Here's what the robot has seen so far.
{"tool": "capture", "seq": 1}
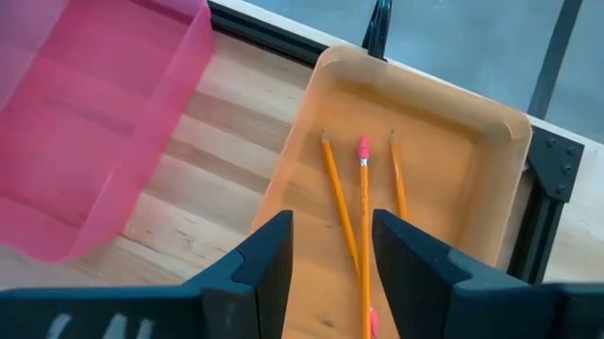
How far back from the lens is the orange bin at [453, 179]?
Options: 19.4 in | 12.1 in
12.1 in
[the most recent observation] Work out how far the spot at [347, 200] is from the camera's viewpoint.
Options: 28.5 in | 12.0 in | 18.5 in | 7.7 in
12.0 in
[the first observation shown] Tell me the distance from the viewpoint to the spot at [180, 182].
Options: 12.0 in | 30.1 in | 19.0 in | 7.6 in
12.0 in
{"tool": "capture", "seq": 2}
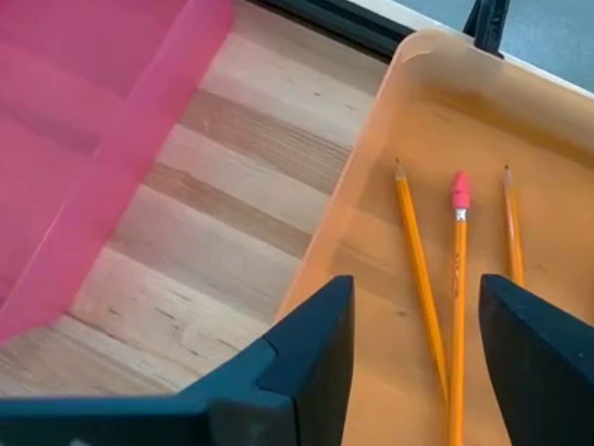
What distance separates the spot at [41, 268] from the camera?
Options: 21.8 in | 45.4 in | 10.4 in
10.4 in
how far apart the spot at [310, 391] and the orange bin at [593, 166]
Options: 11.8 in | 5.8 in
11.8 in
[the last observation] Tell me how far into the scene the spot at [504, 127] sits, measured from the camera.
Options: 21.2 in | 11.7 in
11.7 in
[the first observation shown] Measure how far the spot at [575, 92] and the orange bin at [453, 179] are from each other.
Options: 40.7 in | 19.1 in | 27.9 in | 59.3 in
40.7 in
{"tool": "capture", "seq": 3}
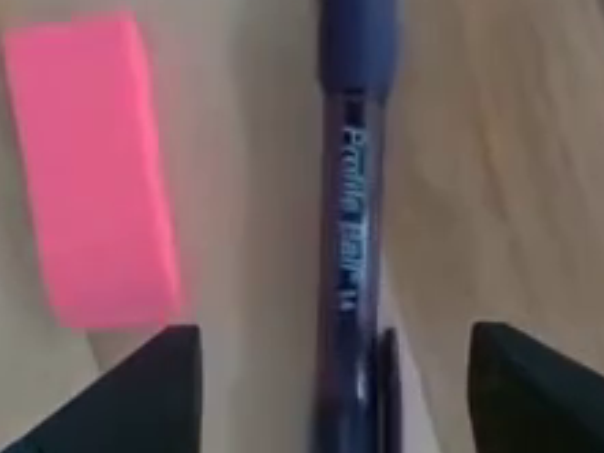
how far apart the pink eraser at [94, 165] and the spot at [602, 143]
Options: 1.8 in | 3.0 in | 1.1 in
3.0 in
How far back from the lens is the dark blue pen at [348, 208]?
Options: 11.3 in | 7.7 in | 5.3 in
5.3 in
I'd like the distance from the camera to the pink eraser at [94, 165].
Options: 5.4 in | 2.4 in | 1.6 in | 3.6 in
5.4 in
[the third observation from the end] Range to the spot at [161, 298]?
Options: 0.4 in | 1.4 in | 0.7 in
1.4 in
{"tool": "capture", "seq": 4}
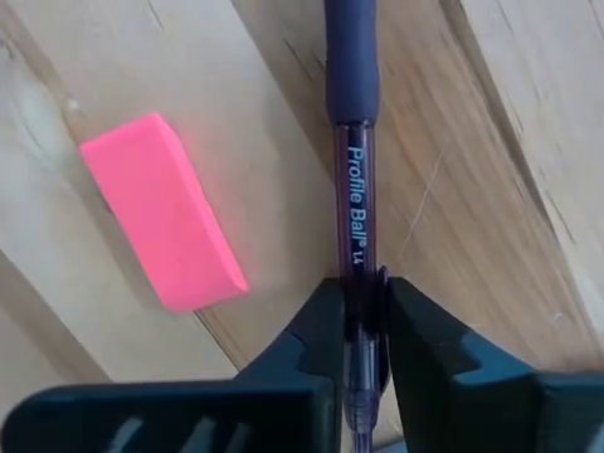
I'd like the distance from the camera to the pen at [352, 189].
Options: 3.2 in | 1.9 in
3.2 in
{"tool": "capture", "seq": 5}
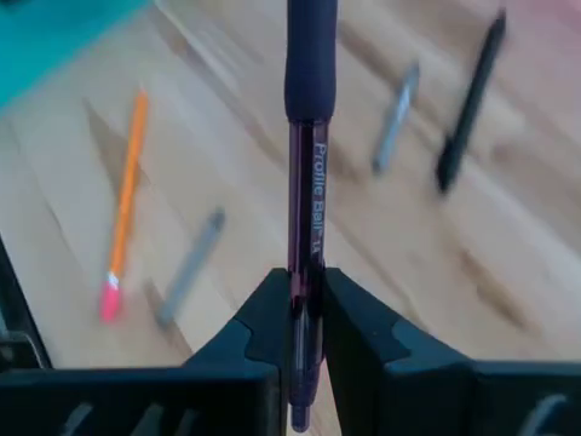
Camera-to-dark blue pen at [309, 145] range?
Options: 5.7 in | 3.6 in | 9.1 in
3.6 in
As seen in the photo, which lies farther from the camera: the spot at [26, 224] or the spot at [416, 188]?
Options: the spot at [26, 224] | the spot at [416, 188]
the spot at [26, 224]
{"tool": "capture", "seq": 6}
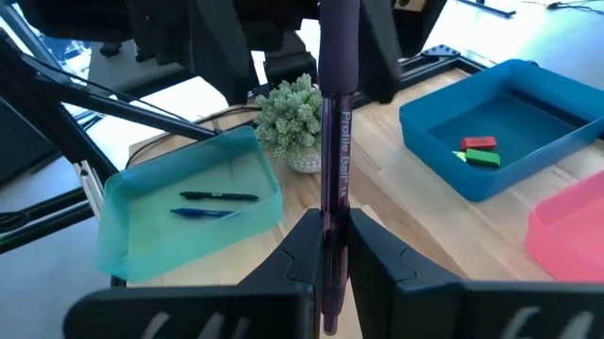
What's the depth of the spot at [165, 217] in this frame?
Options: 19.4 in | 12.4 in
19.4 in
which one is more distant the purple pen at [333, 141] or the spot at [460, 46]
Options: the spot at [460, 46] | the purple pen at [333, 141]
the spot at [460, 46]
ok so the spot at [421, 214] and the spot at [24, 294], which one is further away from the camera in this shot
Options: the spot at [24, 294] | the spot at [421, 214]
the spot at [24, 294]
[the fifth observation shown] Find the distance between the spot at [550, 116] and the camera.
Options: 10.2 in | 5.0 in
10.2 in
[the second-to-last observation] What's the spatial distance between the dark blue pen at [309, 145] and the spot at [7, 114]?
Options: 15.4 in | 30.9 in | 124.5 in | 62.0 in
15.4 in
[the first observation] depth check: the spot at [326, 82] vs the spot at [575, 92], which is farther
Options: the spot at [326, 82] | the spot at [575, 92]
the spot at [575, 92]
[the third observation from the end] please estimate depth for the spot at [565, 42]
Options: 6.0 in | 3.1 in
3.1 in
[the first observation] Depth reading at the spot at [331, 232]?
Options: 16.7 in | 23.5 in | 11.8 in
11.8 in
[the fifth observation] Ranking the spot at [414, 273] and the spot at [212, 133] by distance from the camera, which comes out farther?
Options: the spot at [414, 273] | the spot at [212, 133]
the spot at [212, 133]
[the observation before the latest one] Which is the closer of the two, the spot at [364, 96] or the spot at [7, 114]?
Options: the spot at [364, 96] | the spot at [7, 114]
the spot at [364, 96]
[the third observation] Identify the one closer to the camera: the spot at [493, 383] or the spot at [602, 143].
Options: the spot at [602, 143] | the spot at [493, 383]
the spot at [493, 383]
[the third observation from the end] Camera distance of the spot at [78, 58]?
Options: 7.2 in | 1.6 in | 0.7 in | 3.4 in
3.4 in
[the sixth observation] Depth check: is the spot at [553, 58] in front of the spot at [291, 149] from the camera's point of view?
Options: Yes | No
No
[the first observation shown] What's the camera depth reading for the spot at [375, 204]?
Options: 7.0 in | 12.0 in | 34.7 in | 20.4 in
12.0 in
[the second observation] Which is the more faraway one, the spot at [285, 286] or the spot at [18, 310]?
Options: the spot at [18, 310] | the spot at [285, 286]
the spot at [285, 286]
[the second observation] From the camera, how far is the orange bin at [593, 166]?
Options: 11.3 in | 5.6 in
11.3 in
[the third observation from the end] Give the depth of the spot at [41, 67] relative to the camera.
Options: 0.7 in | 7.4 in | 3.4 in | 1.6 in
3.4 in
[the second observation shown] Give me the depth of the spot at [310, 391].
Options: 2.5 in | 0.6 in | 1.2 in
2.5 in
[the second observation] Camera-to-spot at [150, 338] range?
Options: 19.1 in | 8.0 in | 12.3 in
12.3 in
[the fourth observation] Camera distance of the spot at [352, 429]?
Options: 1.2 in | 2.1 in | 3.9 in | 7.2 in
3.9 in
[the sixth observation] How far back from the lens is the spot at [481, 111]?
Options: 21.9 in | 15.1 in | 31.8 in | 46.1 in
21.9 in
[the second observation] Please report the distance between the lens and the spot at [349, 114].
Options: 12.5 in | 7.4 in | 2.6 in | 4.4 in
12.5 in
